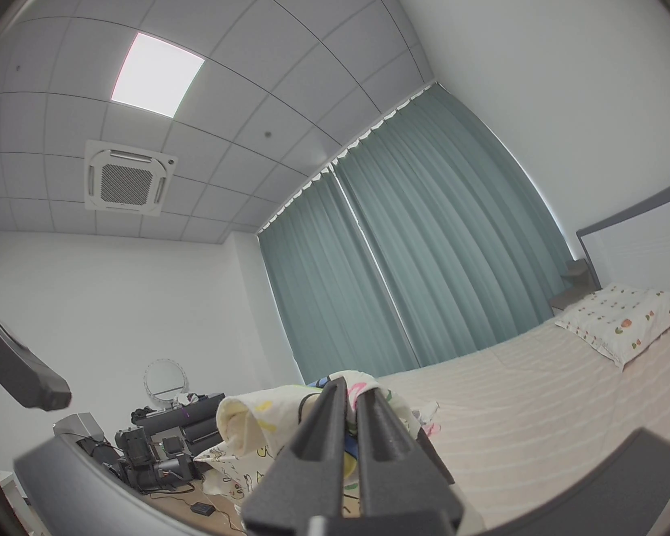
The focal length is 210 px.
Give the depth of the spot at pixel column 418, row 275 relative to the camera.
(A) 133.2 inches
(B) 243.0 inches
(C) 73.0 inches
C
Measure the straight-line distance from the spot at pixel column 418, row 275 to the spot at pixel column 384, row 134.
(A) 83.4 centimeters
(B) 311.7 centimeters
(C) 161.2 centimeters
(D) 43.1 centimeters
C
